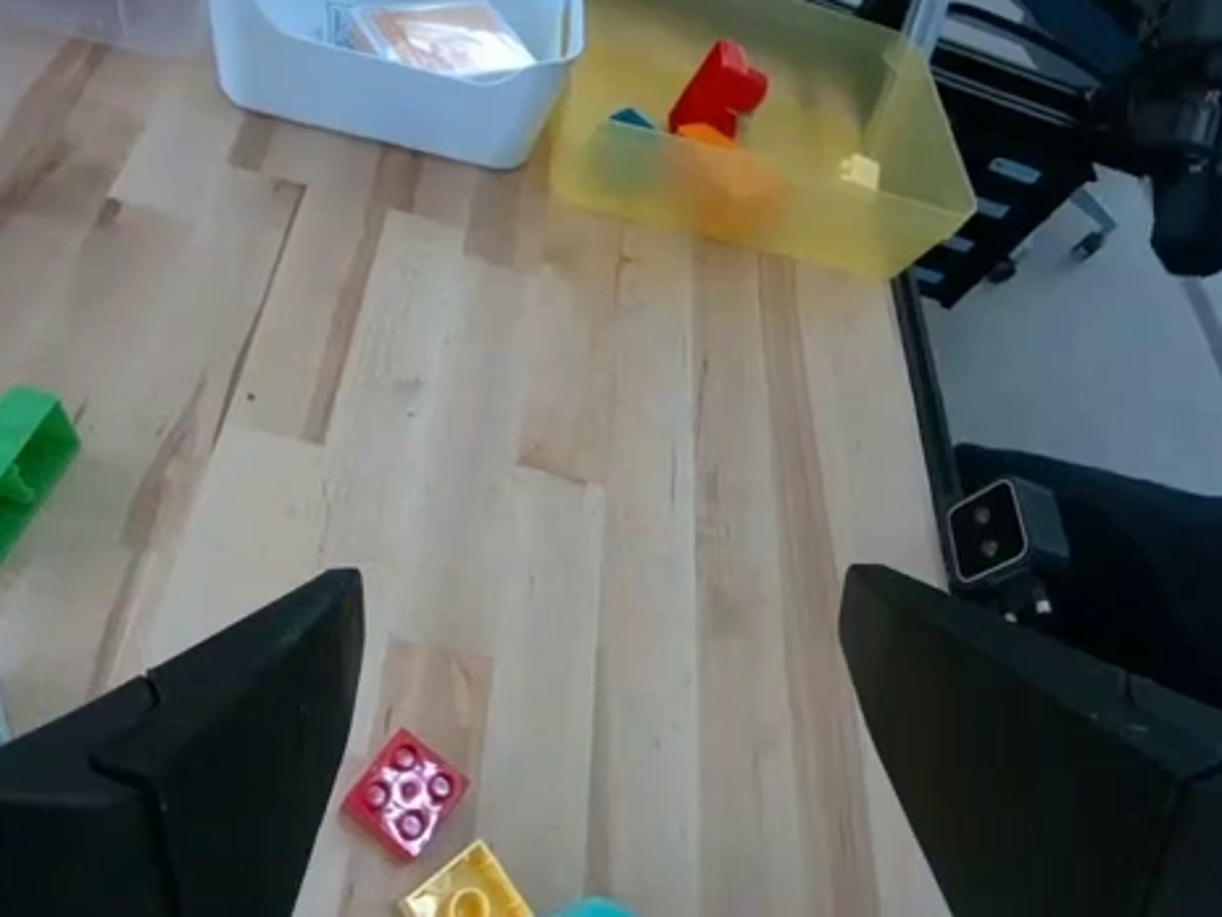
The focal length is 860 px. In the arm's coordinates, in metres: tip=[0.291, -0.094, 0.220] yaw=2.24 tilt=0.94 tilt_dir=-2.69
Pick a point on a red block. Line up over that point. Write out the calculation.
Red block: at (406, 794)
Going straight down, the gripper lands at: (381, 836)
Gap right in the picture ≈ 0.007 m
Gap up in the picture ≈ 0.014 m
Picture right, in the arm's axes = (cos(yaw), sin(yaw)) = (cos(2.24), sin(2.24)) = (-0.620, 0.784)
Picture up, in the arm's axes = (-sin(yaw), cos(yaw)) = (-0.784, -0.620)
Move = gap right * picture right + gap up * picture up = 0.007 * (-0.620, 0.784) + 0.014 * (-0.784, -0.620) = (-0.015, -0.003) m
New position = tip + move = (0.291, -0.094) + (-0.015, -0.003) = (0.276, -0.097) m
Length of the move = sqrt((-0.015)^2 + (-0.003)^2) = 0.015 m
Lined up before moving (within 0.02 m)? 0.015 < 0.02, so yes
